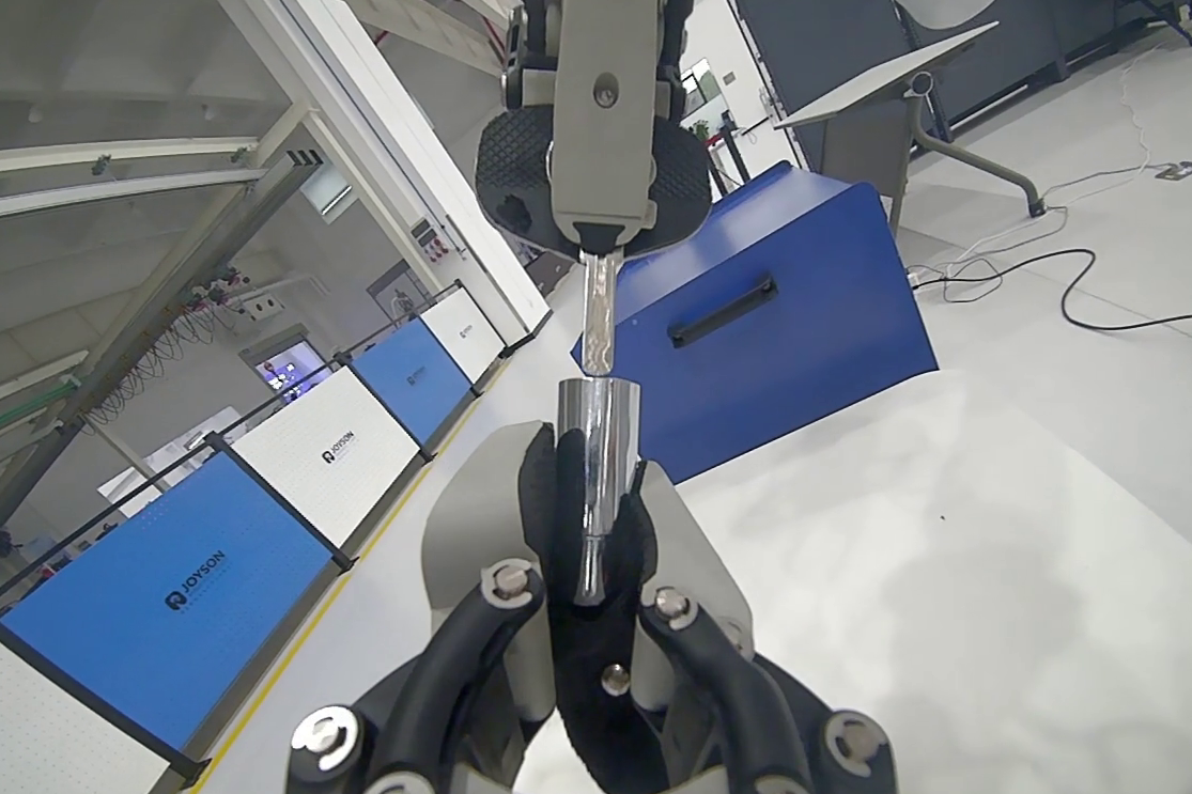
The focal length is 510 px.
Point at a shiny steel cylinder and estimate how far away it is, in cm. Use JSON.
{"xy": [598, 405], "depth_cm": 11.3}
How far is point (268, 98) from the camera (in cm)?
484.8
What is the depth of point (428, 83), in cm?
590.6
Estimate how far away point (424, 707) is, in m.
0.068
